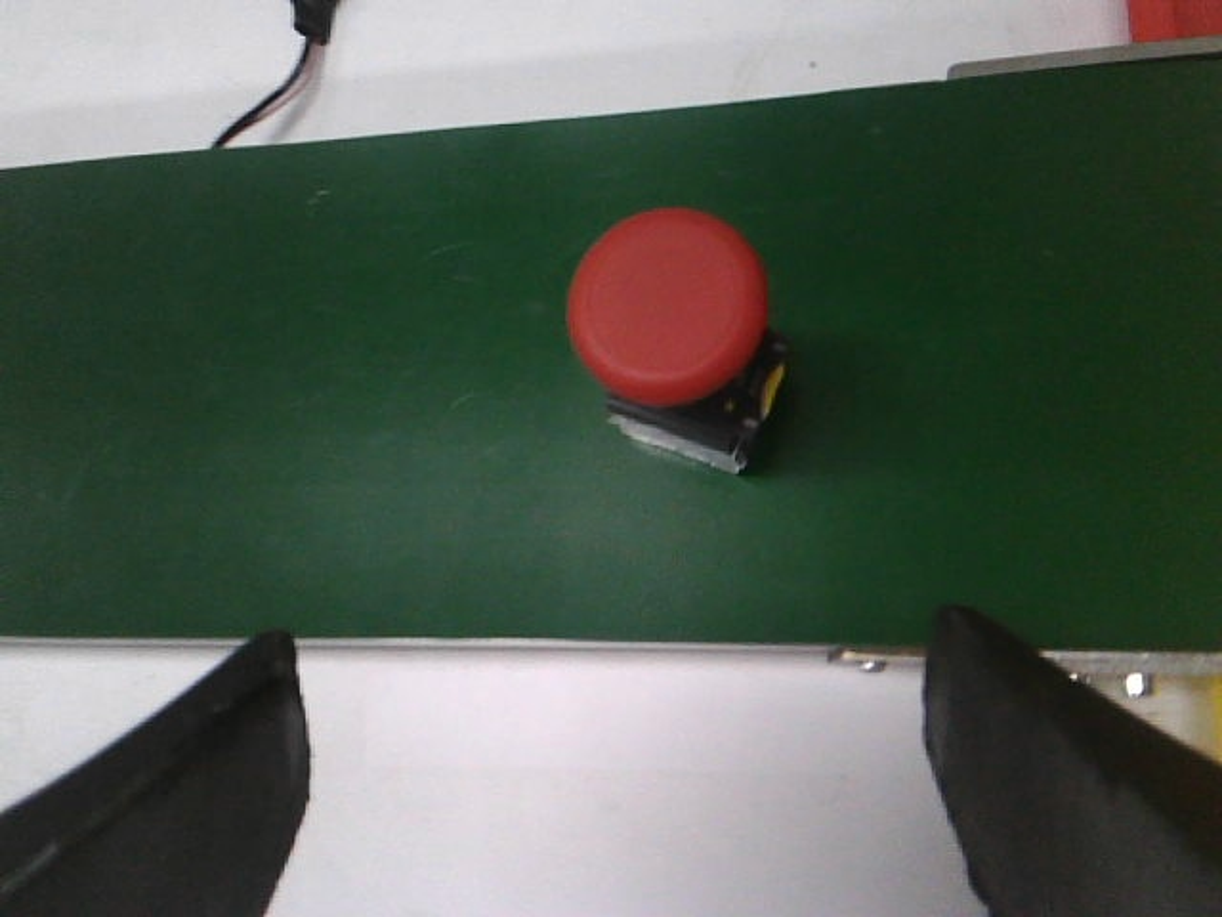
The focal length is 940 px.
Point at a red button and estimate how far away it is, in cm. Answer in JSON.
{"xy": [669, 295], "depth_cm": 17.3}
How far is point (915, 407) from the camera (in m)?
0.236
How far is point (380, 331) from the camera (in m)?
0.268
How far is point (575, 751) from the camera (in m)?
0.297
